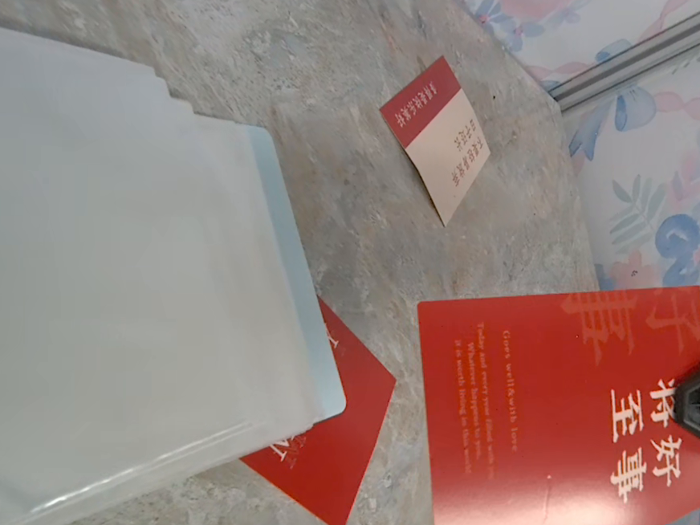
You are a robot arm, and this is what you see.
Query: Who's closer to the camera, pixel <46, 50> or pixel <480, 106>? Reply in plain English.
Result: Comparing pixel <46, 50> and pixel <480, 106>, the smaller distance from the camera belongs to pixel <46, 50>.
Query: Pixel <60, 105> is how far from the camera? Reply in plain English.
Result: Pixel <60, 105> is at a depth of 24.5 cm.
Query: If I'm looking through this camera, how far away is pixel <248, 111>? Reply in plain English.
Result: The depth of pixel <248, 111> is 31.4 cm.
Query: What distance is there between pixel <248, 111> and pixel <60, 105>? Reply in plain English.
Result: In the real scene, pixel <248, 111> and pixel <60, 105> are separated by 9.0 cm, point to point.
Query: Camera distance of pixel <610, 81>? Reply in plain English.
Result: Pixel <610, 81> is at a depth of 73.9 cm.
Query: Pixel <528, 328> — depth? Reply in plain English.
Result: The camera's distance to pixel <528, 328> comes out to 17.2 cm.
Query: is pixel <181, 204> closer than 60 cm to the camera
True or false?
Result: true
